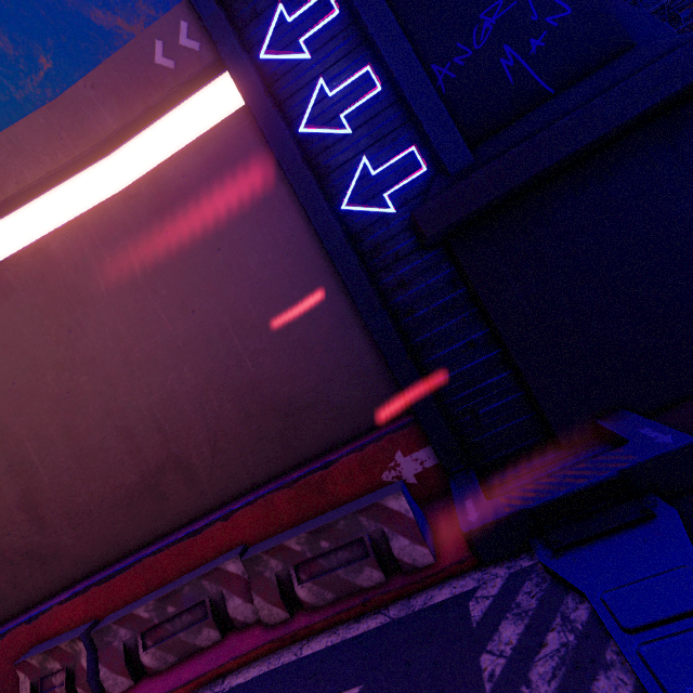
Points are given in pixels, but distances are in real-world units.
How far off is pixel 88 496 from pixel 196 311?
4.20m

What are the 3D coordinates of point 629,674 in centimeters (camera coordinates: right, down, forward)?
(189, 219, 232)

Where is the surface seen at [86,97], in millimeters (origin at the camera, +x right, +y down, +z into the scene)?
(-4659, -4446, 6199)

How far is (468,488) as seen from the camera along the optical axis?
467 cm

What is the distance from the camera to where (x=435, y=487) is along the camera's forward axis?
18.2 feet

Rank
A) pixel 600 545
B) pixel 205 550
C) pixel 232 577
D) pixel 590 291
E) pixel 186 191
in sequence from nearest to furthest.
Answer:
pixel 600 545, pixel 590 291, pixel 232 577, pixel 205 550, pixel 186 191

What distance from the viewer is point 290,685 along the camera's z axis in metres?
3.65

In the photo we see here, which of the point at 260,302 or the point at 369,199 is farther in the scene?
the point at 260,302

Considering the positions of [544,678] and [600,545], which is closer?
[544,678]

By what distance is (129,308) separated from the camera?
6746 millimetres

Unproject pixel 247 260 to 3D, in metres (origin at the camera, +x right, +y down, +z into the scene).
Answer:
(-1.85, -1.61, 6.46)

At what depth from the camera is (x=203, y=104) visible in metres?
6.71

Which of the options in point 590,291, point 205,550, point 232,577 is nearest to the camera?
point 590,291

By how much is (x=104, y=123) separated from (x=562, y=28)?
25.1 feet

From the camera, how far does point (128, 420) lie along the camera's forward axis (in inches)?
265

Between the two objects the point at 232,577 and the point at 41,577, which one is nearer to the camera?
the point at 232,577

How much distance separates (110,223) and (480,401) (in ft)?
24.7

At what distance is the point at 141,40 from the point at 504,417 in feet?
28.5

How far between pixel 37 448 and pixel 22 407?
87cm

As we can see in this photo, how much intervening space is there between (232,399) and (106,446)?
2.67 m

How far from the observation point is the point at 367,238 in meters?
5.53

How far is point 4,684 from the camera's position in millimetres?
6031

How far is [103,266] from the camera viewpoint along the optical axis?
6785 mm
